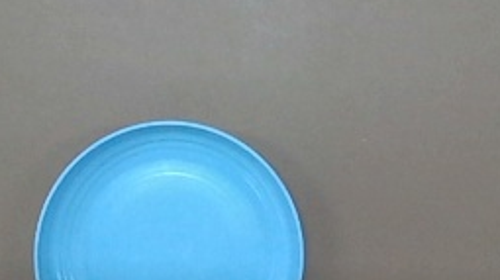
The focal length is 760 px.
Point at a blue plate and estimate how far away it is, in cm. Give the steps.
Location: (171, 235)
Endpoints: (36, 255), (302, 255)
Apparent span = 302 - 36 = 266 px
True span: about 19.7 cm
Depth = focal length * true span / apparent span = 760 * 19.7 / 266 = 56.3 cm
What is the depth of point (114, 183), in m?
0.575
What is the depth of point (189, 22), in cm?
58.6
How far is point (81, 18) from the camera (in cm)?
58.5
